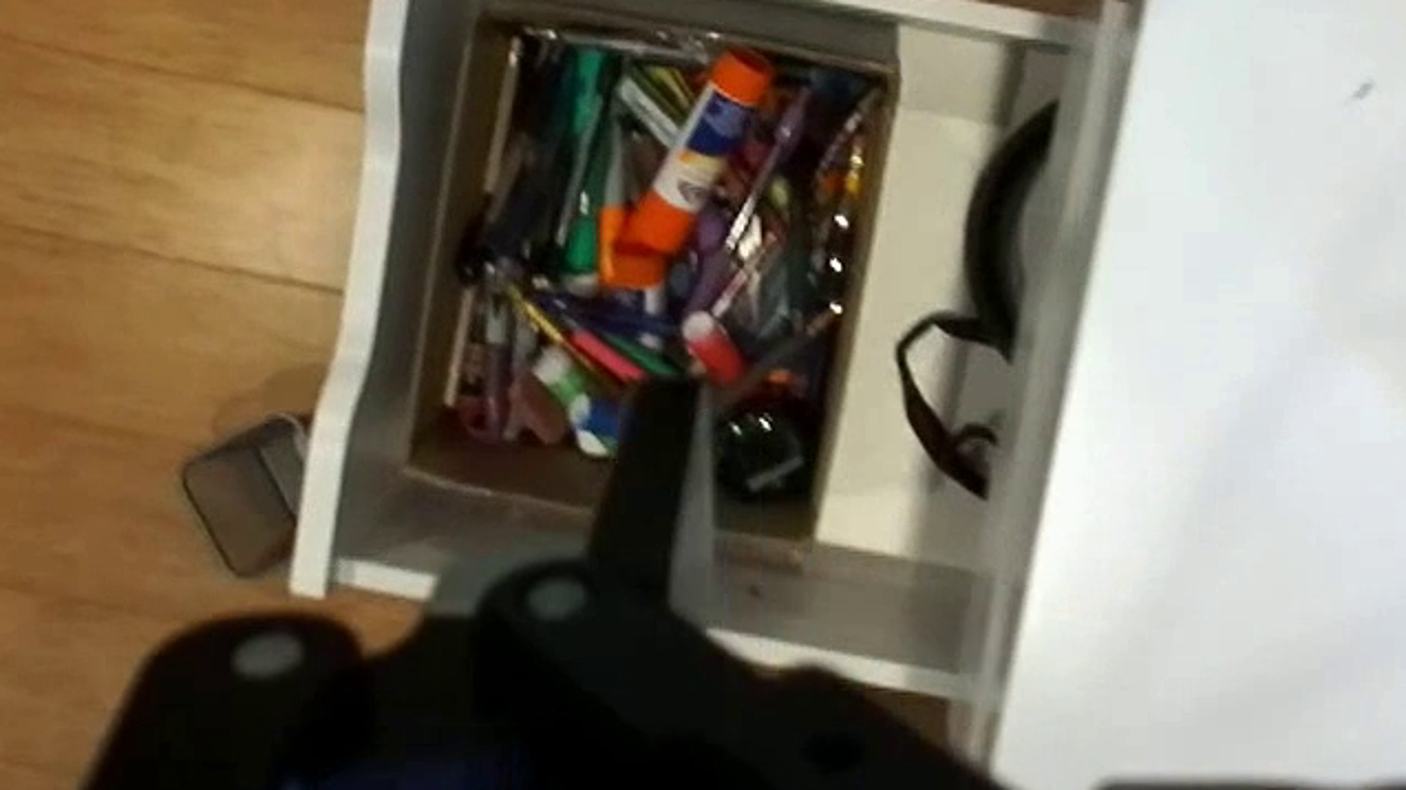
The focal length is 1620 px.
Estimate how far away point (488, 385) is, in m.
0.796
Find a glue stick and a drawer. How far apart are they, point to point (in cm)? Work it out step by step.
Glue stick: pixel (736, 87), depth ≈ 75.1 cm
Drawer: pixel (875, 599), depth ≈ 81.2 cm
Gap in the image plane ≈ 25.9 cm
Depth gap = 81.2 − 75.1 = 6.1 cm
Total distance = √(gap in the image plane² + depth gap²) = √(25.9² + 6.1²) = 26.6 cm
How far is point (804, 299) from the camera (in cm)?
79.0
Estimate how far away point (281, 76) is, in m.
1.222
